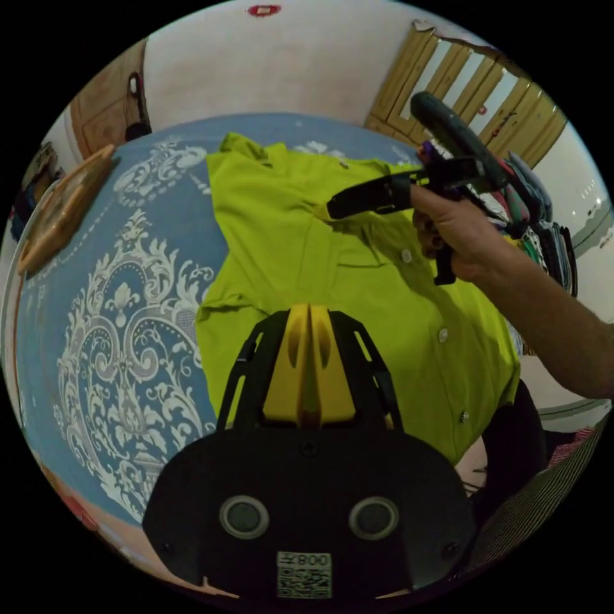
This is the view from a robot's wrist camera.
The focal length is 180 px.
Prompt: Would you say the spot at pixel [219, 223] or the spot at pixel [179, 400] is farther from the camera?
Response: the spot at pixel [219, 223]

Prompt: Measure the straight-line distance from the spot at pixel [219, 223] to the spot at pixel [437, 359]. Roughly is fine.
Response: approximately 41 cm

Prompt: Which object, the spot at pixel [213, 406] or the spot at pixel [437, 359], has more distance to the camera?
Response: the spot at pixel [437, 359]

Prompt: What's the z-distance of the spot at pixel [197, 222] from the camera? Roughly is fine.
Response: approximately 25 cm

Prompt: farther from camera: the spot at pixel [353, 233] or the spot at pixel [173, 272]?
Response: the spot at pixel [353, 233]

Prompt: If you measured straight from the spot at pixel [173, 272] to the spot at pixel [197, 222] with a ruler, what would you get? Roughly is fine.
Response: approximately 10 cm

